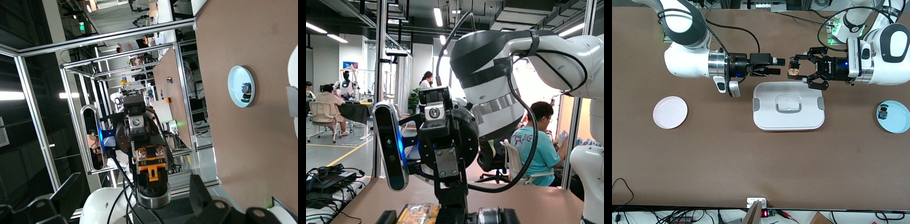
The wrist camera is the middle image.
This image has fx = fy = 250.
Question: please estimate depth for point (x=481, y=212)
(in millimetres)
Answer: 155 millimetres

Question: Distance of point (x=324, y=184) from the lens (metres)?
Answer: 1.205 metres

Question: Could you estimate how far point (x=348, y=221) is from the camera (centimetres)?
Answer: 98.6 centimetres

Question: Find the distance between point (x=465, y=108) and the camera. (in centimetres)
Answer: 37.7 centimetres

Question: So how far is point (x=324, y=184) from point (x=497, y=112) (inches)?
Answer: 43.8 inches

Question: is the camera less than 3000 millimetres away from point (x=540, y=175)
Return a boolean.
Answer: true

